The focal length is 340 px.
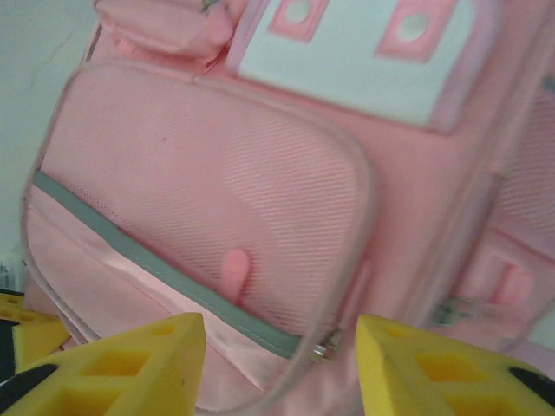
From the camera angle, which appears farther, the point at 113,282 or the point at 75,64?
the point at 75,64

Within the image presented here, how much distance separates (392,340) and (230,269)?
9.6cm

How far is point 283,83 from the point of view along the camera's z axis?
172 mm

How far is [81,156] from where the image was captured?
0.215 m

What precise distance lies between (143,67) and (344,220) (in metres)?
0.157

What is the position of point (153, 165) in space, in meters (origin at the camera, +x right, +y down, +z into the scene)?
(-0.068, -0.023, 0.190)

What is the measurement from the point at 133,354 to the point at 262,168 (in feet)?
0.355

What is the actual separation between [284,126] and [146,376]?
12.9 cm

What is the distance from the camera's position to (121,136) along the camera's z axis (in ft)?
0.670

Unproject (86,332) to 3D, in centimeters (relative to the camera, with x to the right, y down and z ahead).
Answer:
(-10.9, 7.2, 19.4)

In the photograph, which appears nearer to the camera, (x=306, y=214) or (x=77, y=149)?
(x=306, y=214)

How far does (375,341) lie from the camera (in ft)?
0.252

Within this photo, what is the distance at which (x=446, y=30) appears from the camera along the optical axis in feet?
0.479

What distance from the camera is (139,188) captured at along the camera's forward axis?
0.190 m

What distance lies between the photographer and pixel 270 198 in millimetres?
158

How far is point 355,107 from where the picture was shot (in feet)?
0.508

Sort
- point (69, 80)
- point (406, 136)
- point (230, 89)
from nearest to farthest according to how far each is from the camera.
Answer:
point (406, 136), point (230, 89), point (69, 80)
